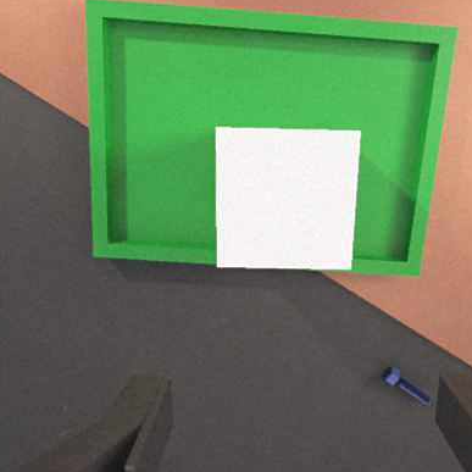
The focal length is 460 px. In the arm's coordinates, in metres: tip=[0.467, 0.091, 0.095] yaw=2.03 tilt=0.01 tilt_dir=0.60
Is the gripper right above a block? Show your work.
Block: pixel (286, 198)
Going straight down, the gripper lands at: (284, 262)
Offset right in the image ≈ -0.002 m
Offset up in the image ≈ 0.041 m
Image right, in the arm's axes = (cos(yaw), sin(yaw)) = (cos(2.03), sin(2.03)) = (-0.443, 0.896)
Image up, in the arm's axes = (-sin(yaw), cos(yaw)) = (-0.896, -0.443)
Move = offset right * image right + offset up * image up = -0.002 * (-0.443, 0.896) + 0.041 * (-0.896, -0.443) = (-0.036, -0.020) m
Goal = tip + move = (0.467, 0.091) + (-0.036, -0.020) = (0.431, 0.071) m
Distance to move = sqrt((-0.036)^2 + (-0.020)^2) = 0.041 m
Lined up (within 0.02 m)? 0.041 >= 0.02, so no
